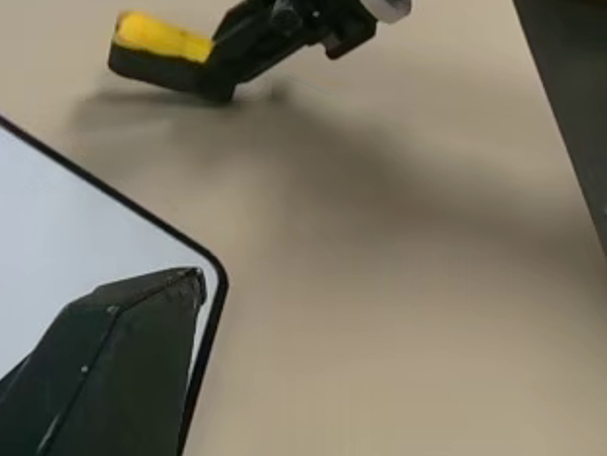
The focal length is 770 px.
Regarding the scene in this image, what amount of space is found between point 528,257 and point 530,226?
2.3 cm

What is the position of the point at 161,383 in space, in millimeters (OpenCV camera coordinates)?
(-16, 17, 88)

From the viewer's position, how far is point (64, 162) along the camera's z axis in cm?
29.0

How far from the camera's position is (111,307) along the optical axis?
3.15 inches

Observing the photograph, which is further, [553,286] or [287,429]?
[553,286]

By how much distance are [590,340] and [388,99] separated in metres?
0.201

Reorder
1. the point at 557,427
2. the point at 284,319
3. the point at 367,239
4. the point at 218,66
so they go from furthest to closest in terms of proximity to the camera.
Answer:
the point at 218,66 → the point at 367,239 → the point at 284,319 → the point at 557,427

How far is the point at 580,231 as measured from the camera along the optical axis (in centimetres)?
33.4

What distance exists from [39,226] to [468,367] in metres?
0.154

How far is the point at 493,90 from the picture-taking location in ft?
1.452

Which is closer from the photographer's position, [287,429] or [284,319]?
[287,429]

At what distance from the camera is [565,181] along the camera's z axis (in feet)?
1.198

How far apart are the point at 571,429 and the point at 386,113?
0.725 ft

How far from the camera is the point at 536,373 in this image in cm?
26.8

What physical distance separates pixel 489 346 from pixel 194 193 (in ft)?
0.517

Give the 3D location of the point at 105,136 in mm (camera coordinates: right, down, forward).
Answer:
(-100, -47, 408)

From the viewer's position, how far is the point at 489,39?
498 millimetres

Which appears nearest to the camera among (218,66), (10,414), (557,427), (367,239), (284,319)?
(10,414)

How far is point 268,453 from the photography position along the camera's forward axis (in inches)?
9.68

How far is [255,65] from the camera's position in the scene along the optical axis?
40.5cm

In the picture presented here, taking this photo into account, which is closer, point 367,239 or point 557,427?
point 557,427

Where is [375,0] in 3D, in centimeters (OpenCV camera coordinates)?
(3.3, -10.4, 35.0)

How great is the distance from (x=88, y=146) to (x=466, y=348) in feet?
0.736
